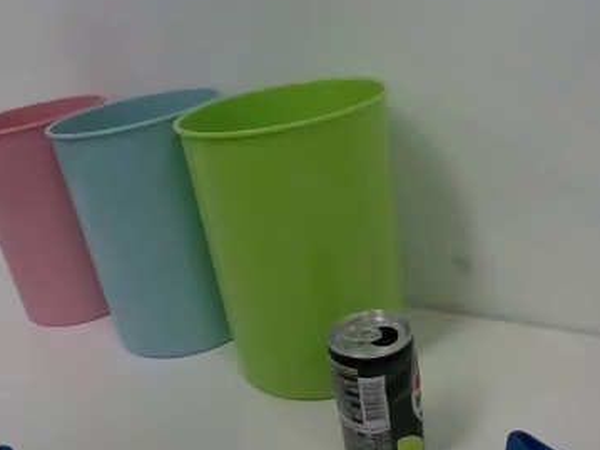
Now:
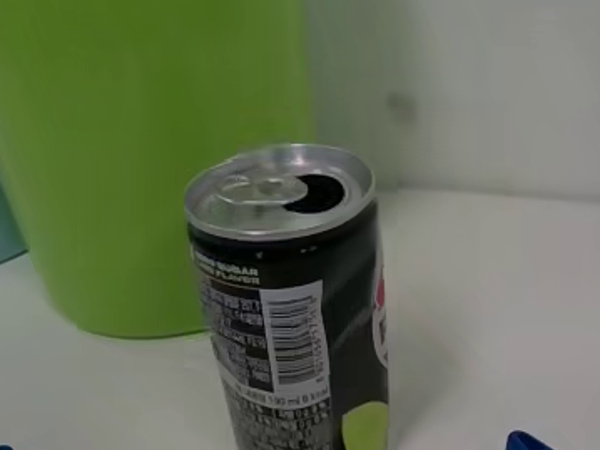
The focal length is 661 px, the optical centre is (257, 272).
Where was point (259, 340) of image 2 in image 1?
[357, 400]
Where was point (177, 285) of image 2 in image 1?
[318, 370]
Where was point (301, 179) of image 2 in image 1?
[379, 329]
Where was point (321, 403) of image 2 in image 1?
[386, 432]
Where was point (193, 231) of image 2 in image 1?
[330, 350]
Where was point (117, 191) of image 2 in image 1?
[290, 319]
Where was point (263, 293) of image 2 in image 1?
[359, 379]
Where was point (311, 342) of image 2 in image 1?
[380, 402]
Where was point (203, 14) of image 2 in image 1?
[339, 235]
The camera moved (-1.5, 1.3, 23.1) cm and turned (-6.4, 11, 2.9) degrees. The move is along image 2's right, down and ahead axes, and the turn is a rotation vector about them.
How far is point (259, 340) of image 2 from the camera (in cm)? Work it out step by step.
Same point in image 1: (357, 400)
Lens distortion: small
Without the rotation = (357, 400) rotated by (6.4, -11, -2.9) degrees = (233, 322)
Shift in x = 233 - 259 = -26 px
Pixels from centre = 233 - 257 = -24 px
Depth = (focal length * move right - pixels from centre * move ahead) / shift = (661 * (-1.5) - (-24) * 23.1) / (-26) = (-991.5 - (-554.4)) / (-26) = -437.1 / (-26) = 16.8 cm
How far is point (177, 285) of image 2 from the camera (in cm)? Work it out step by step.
Same point in image 1: (318, 370)
Lens distortion: small
Without the rotation = (318, 370) rotated by (6.4, -11, -2.9) degrees = (194, 295)
Shift in x = 194 - 177 = 17 px
Pixels from centre = 194 - 257 = -63 px
Depth = (focal length * move right - pixels from centre * move ahead) / shift = (661 * (-1.5) - (-63) * 23.1) / 17 = (-991.5 - (-1455.3)) / 17 = 463.8 / 17 = 27.3 cm
